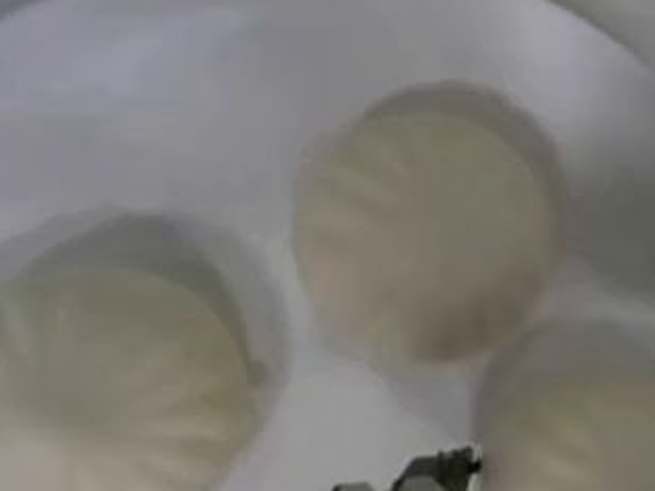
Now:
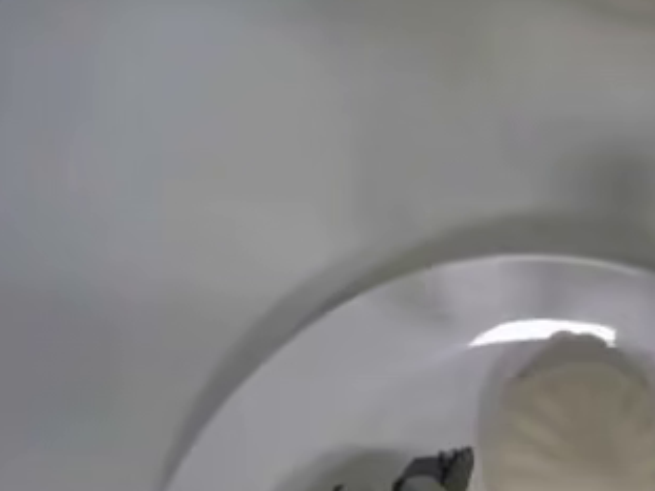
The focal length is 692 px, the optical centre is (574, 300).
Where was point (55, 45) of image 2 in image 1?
out of view
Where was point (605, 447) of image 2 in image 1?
[471, 238]
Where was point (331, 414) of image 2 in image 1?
[75, 160]
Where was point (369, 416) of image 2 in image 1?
[136, 170]
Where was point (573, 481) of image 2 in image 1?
[428, 280]
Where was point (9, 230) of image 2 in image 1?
out of view
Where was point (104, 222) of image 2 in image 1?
out of view
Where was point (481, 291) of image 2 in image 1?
[300, 6]
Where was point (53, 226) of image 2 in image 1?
out of view
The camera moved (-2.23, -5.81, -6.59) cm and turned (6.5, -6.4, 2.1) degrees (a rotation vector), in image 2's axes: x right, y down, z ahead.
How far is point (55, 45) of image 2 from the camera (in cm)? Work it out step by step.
Same point in image 1: out of view, so can't triangulate
Depth by eye ~ 29.2 cm
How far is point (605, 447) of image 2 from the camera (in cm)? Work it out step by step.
Same point in image 1: (471, 238)
Lens distortion: small
Corrected for the turn = (471, 238) rotated by (-6.5, 6.4, -2.1) degrees = (549, 319)
Disparity in y = 319 - 447 = -128 px
Pixels from centre = 319 - 300 = 19 px
Depth = (focal length * move down - pixels from centre * move ahead) / disparity = (692 * (-5.81) - 19 * (-6.59)) / (-128) = (-4020.52 - (-125.21)) / (-128) = -3895.31 / (-128) = 30.4 cm
